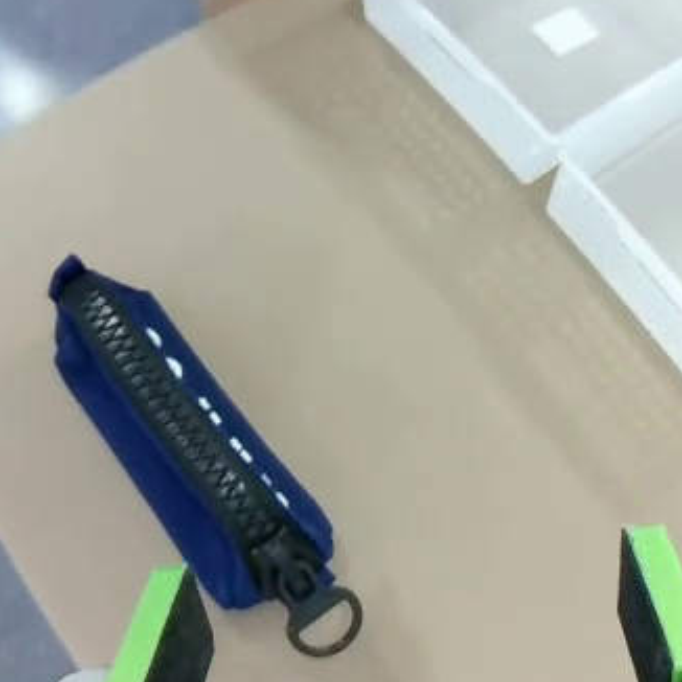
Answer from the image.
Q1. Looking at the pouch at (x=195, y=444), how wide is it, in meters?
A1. about 0.08 meters

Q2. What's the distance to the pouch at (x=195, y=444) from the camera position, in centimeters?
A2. about 36 centimeters

